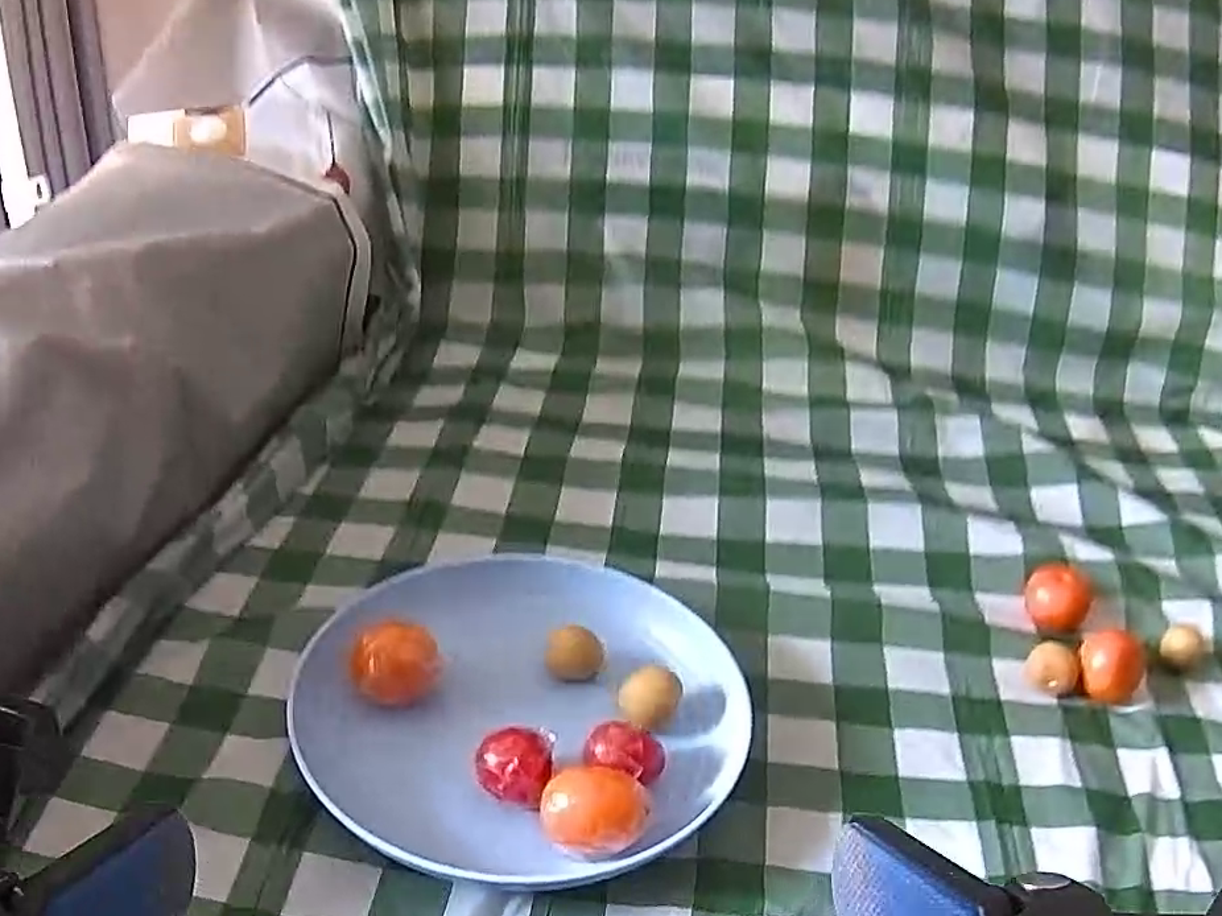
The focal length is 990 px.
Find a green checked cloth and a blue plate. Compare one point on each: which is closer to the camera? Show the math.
Green checked cloth: at (880, 227), depth ≈ 66.7 cm
Blue plate: at (389, 775), depth ≈ 40.6 cm
Depths: 40.6 < 66.7
Closer: blue plate
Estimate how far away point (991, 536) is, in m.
0.537
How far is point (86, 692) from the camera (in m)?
0.424
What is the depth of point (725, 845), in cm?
38.3
